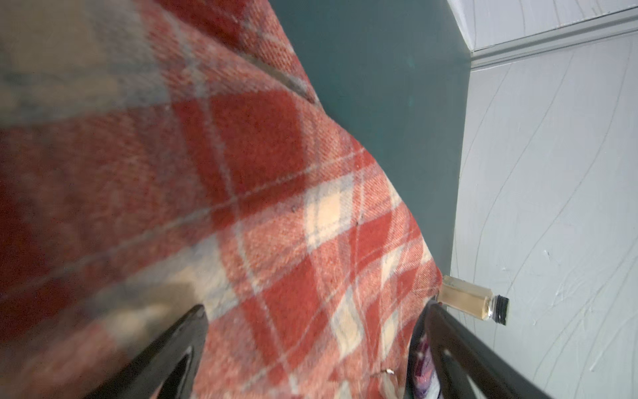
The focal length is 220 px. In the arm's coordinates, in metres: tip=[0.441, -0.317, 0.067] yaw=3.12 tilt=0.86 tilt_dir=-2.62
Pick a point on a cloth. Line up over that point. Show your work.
Cloth: at (187, 187)
Going straight down, the gripper lands at: (265, 293)
Gap right in the image: about -0.036 m
Gap up in the image: about 0.054 m
Image right, in the arm's axes = (cos(yaw), sin(yaw)) = (cos(3.12), sin(3.12)) = (-1.000, 0.022)
Image up, in the arm's axes = (-sin(yaw), cos(yaw)) = (-0.022, -1.000)
Move = gap right * image right + gap up * image up = -0.036 * (-1.000, 0.022) + 0.054 * (-0.022, -1.000) = (0.035, -0.055) m
Target = tip + move = (0.441, -0.317) + (0.035, -0.055) = (0.476, -0.372) m
Length of the move = sqrt(0.035^2 + (-0.055)^2) = 0.065 m
Lined up to begin with (within 0.02 m)? 0.065 >= 0.02, so no
